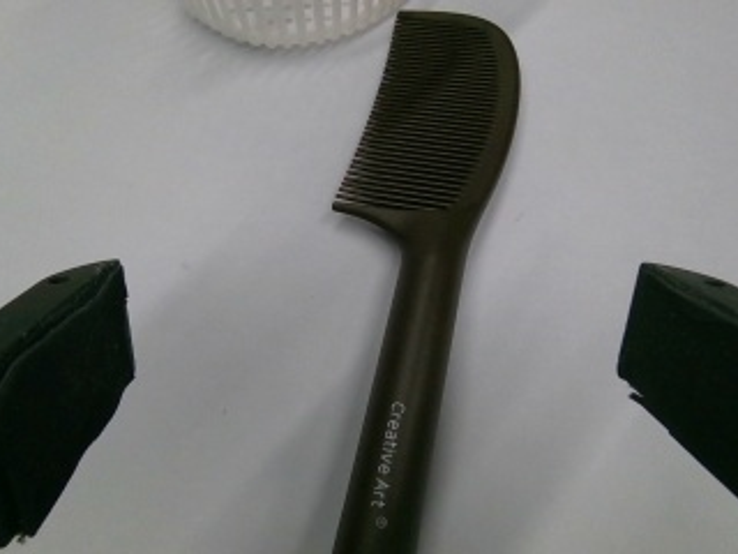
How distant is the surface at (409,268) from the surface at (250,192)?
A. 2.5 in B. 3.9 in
A.
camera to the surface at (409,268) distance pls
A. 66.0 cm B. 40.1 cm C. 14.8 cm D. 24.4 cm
C.
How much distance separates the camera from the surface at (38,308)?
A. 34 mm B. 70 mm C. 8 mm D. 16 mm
B.
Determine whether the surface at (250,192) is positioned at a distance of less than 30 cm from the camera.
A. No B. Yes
B.
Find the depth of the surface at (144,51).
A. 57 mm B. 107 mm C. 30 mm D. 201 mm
D.
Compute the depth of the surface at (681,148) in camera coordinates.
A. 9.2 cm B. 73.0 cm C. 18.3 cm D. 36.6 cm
C.
